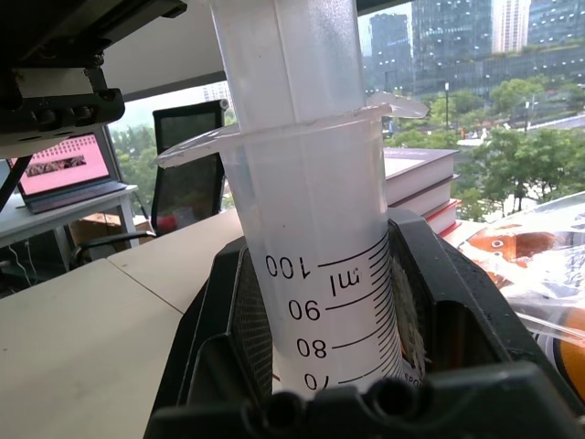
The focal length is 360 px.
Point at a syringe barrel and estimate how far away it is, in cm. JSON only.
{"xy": [307, 187], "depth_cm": 6.9}
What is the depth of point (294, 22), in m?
0.06
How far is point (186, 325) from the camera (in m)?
0.07
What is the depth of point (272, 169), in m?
0.07
